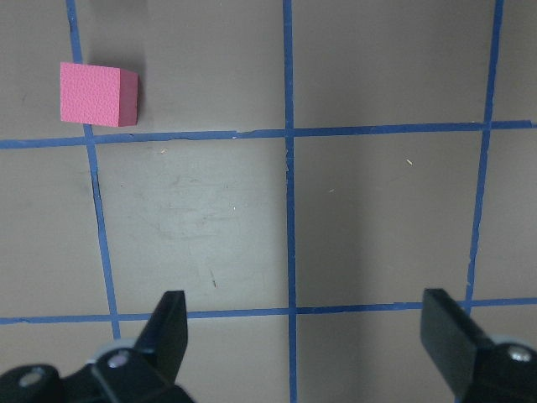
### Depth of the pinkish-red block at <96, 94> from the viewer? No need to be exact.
~0.40 metres.

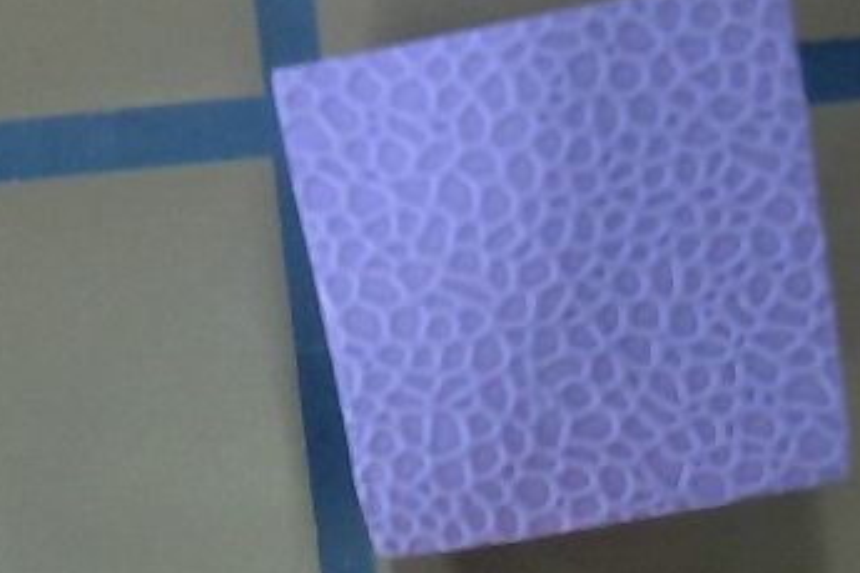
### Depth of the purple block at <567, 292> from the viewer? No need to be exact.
~0.14 metres.

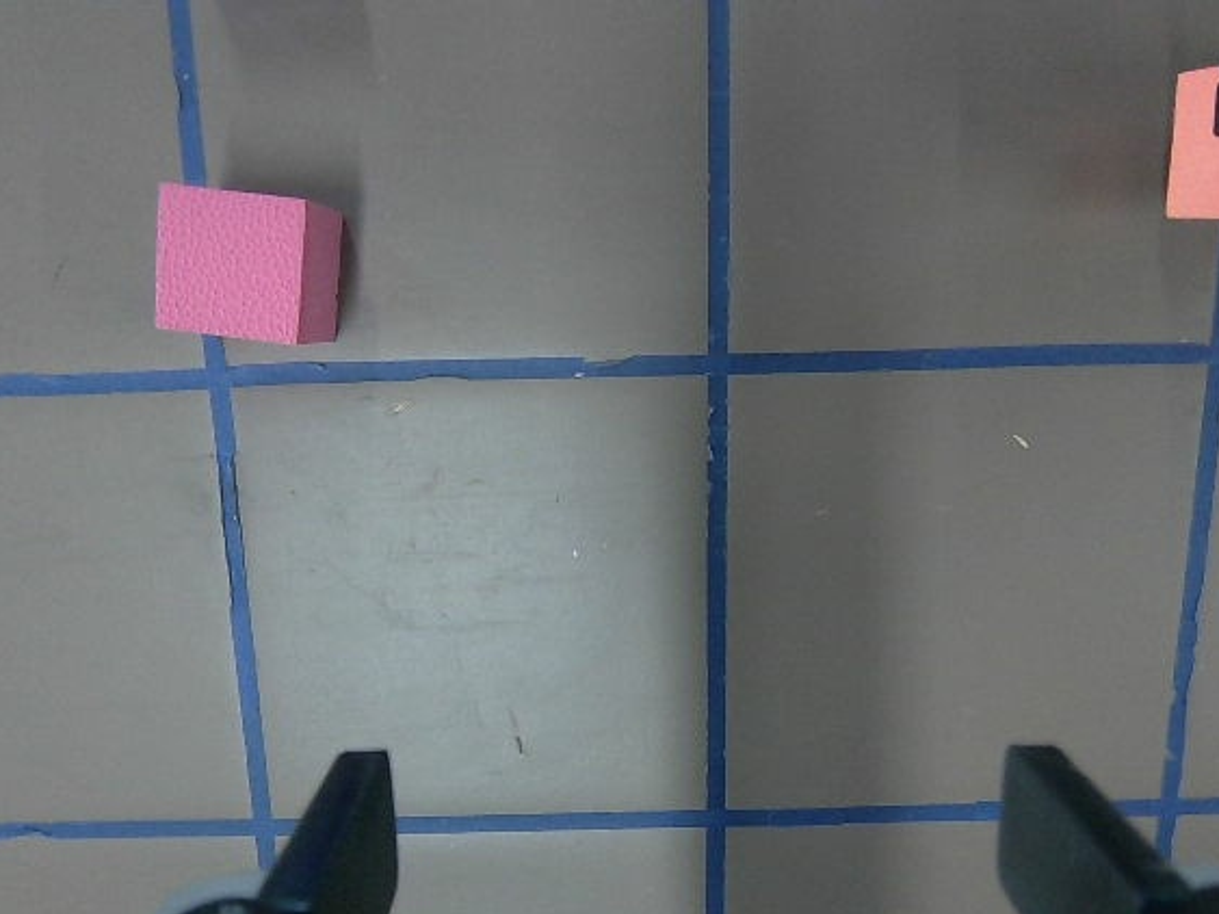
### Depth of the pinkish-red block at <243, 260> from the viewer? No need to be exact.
~0.42 metres.

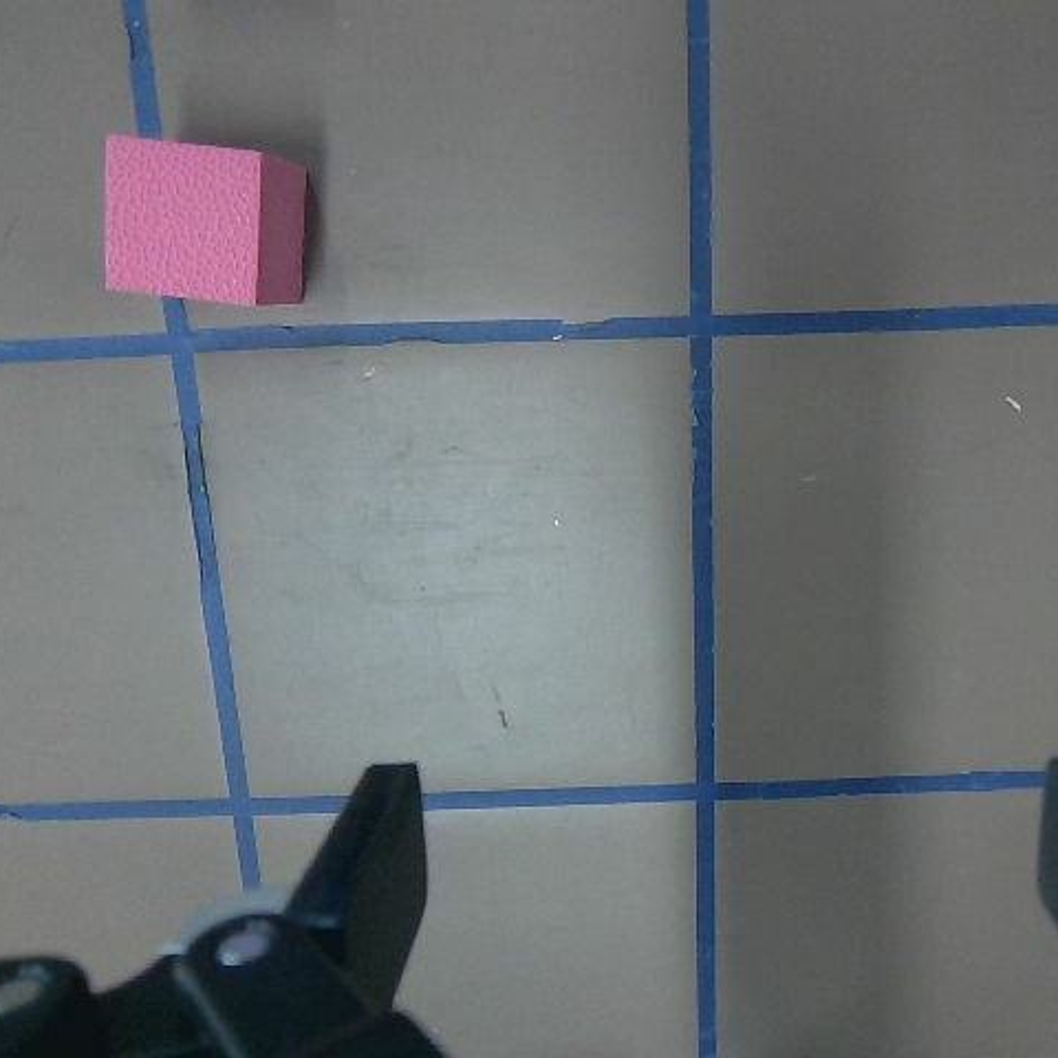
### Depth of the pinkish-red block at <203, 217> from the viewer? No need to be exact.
~0.41 metres.

